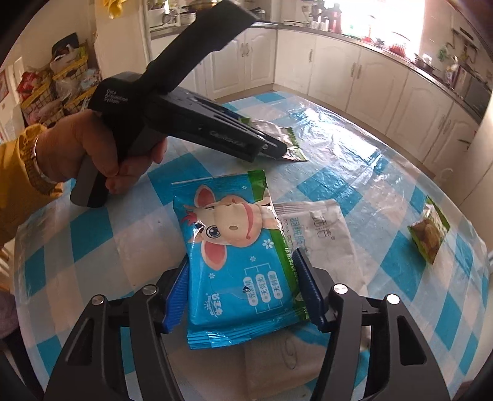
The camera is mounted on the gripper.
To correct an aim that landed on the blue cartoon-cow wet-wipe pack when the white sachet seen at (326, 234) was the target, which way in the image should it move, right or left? right
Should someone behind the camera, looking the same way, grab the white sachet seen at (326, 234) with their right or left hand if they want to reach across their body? left
